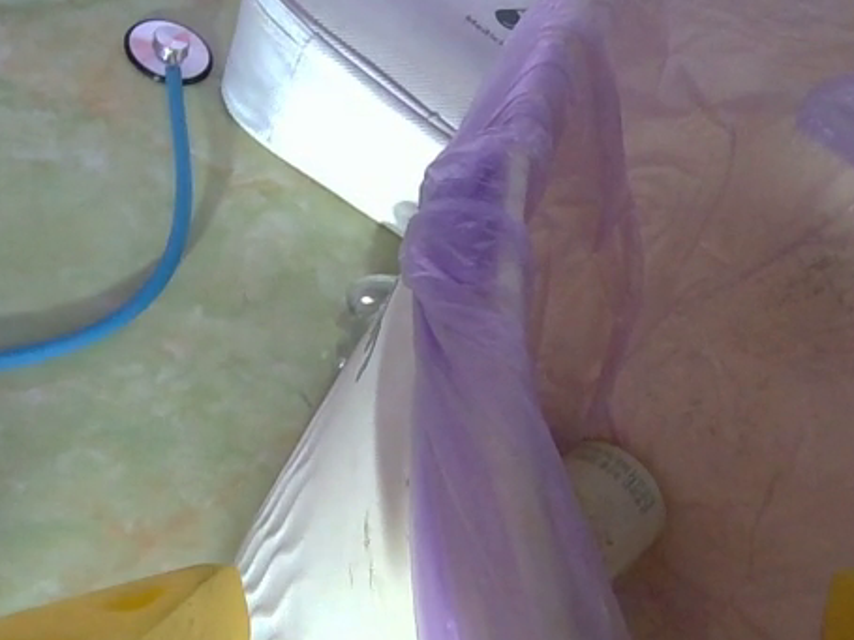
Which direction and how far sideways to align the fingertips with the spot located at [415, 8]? Left: 0.069 m
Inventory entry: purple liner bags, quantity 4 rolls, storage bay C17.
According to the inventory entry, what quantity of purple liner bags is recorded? The recorded quantity is 4 rolls.
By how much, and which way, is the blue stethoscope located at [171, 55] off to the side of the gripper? Left: 0.209 m
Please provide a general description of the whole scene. A white container lined with a translucent purple bag occupies much of the view, and a pale, rounded object with faint printing lies inside the bag. To the left, a stethoscope with blue tubing rests on a mottled green surface, near a shiny silver-white case. Yellow parts are visible at the lower edges of the image.
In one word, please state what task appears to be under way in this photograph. Disposal
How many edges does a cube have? A cube has twelve edges.
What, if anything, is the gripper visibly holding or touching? Nothing that can be seen
